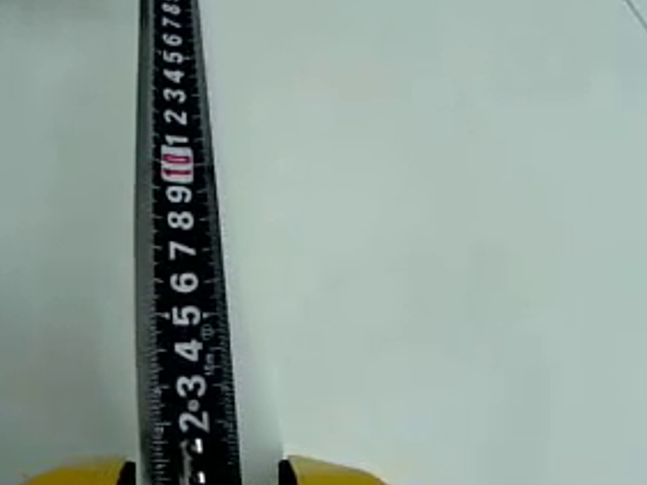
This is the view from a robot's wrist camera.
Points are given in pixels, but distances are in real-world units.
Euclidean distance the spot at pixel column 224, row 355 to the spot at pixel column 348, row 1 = 177 millimetres
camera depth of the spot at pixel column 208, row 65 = 182 millimetres
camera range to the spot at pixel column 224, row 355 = 129 millimetres
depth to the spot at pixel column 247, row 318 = 148 millimetres
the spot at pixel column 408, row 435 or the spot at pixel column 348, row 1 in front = the spot at pixel column 408, row 435
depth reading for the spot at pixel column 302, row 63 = 194 millimetres
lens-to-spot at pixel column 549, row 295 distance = 181 millimetres
